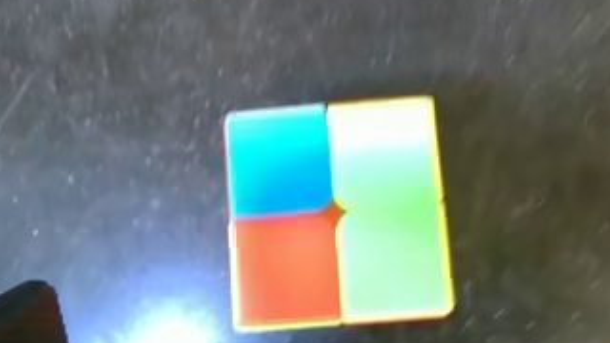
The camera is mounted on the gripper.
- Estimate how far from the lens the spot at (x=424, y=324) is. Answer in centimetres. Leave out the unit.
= 19.0
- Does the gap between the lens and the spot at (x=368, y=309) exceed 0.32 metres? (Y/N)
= N.
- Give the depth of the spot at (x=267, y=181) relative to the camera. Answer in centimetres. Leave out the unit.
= 15.0
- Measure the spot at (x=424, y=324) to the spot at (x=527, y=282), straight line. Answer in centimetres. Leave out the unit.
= 3.3
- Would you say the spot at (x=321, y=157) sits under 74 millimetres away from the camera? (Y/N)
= N.
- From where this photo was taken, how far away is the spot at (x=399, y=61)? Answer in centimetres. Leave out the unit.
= 19.8
